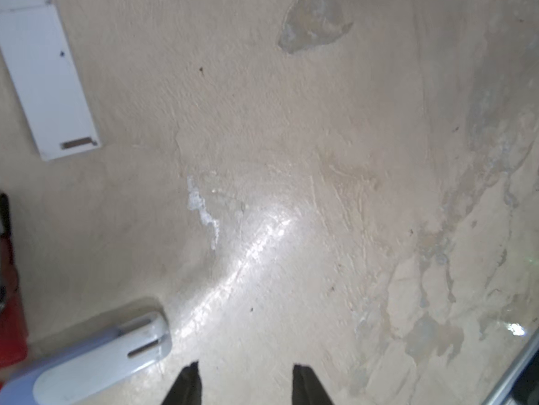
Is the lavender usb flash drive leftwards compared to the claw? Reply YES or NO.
YES
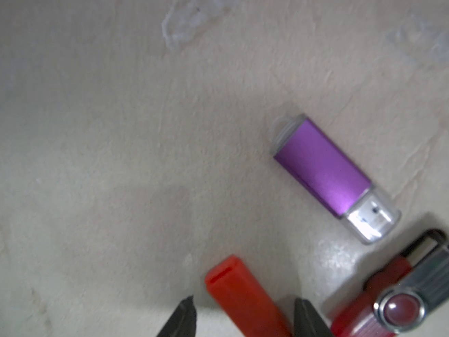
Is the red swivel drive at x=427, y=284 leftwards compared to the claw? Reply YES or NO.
NO
